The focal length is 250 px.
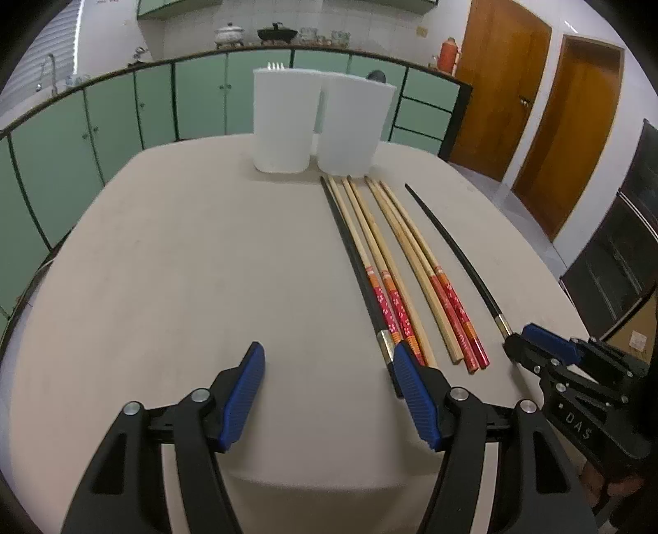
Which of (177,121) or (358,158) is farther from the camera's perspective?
(177,121)

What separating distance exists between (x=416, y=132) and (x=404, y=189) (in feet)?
5.127

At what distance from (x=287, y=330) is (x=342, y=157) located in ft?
0.701

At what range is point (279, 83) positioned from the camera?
18.5cm

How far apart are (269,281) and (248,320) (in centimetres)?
3.3

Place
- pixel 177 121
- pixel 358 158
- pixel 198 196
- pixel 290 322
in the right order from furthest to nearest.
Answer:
pixel 177 121, pixel 358 158, pixel 198 196, pixel 290 322

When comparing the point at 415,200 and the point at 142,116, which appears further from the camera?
the point at 142,116

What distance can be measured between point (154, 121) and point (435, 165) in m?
1.898

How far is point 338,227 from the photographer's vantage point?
8.40 inches

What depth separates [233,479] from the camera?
83mm

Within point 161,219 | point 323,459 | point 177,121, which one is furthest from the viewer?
point 177,121

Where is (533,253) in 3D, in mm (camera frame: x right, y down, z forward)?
(270, -35, 252)

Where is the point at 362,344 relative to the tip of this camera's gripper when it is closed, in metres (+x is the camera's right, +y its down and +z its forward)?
(0.020, 0.003, 0.013)

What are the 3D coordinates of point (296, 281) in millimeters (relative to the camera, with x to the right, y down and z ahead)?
(-21, 2, 168)

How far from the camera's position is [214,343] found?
0.426ft

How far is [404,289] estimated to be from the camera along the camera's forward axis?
16.9 cm

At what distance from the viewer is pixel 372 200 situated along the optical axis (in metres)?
0.257

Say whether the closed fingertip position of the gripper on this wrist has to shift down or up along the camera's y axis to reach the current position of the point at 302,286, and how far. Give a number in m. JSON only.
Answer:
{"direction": "up", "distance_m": 0.030}

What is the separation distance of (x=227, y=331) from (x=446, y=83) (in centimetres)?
184.6

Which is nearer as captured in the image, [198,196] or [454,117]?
[198,196]

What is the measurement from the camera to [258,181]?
0.830ft

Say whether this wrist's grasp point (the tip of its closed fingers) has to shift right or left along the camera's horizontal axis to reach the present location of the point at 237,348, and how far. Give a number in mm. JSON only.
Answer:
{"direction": "left", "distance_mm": 50}

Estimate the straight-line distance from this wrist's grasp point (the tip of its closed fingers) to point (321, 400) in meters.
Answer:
0.030

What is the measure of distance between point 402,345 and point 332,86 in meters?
0.239

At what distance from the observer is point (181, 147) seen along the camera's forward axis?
12.42 inches

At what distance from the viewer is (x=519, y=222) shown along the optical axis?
151.1cm

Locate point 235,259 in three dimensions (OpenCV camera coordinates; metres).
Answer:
(-0.067, -0.015, 0.174)
